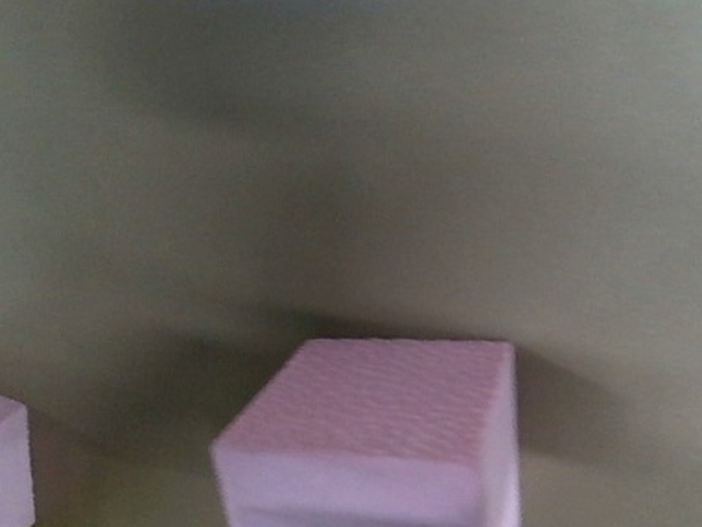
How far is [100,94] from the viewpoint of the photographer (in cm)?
20.6

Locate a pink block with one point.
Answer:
(374,500)

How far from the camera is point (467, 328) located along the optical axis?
0.194 m

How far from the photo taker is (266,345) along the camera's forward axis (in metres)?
0.219

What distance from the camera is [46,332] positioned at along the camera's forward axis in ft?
0.811

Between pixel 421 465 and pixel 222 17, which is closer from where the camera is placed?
pixel 421 465

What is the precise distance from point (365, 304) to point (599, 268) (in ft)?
0.212

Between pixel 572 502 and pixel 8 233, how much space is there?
19.5cm

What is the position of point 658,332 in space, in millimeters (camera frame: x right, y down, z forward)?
(78, 18, 176)

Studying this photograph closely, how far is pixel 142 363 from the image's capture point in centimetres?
23.8

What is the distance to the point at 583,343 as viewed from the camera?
0.604 ft

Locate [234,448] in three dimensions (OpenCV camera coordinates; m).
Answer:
(-0.026, 0.042, 0.160)

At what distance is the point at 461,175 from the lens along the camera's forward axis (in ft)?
0.588

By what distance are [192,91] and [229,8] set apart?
0.025 metres

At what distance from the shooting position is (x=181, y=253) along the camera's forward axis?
0.711ft

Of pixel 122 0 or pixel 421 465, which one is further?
pixel 122 0

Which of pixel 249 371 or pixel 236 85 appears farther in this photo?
pixel 249 371

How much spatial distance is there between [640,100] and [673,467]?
3.93 inches
